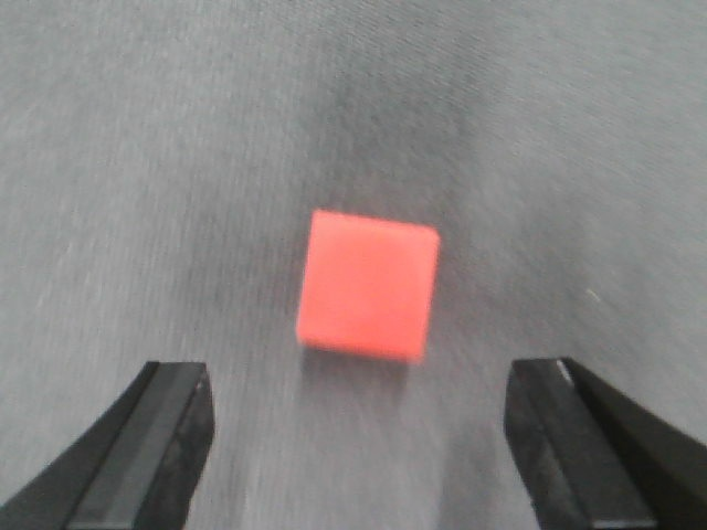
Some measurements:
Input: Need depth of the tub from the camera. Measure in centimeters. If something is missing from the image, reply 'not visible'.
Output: not visible
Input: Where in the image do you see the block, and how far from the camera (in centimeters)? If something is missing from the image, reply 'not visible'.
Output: (367, 285), 14.5 cm
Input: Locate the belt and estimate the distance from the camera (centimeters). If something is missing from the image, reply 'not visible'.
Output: not visible
